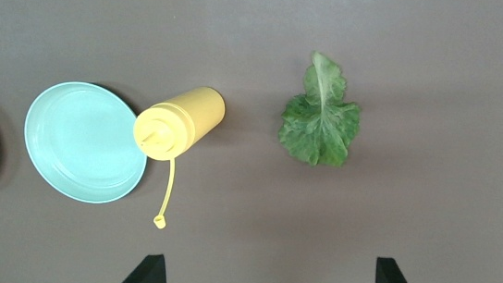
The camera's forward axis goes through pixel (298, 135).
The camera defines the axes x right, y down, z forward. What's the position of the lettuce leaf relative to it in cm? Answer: (3.2, -1.0, 53.7)
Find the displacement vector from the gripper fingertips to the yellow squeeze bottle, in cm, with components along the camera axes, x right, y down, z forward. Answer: (-12.8, -7.1, 22.8)
